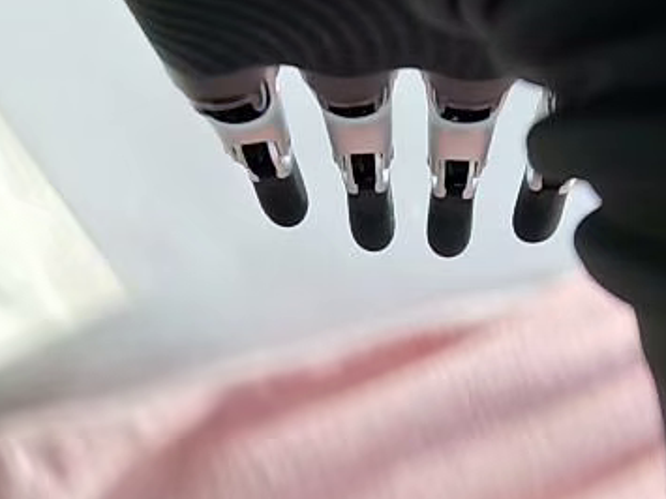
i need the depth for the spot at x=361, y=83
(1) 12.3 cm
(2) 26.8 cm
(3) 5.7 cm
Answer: 1
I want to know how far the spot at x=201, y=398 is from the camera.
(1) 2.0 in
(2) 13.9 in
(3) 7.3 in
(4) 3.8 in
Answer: 2
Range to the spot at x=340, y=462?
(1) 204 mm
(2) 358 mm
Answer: 2
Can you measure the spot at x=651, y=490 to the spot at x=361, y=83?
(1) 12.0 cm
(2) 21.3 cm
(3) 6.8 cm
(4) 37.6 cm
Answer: 4
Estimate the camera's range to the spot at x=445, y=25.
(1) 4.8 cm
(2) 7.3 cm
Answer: 2
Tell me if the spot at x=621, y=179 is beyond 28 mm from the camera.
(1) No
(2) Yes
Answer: 2
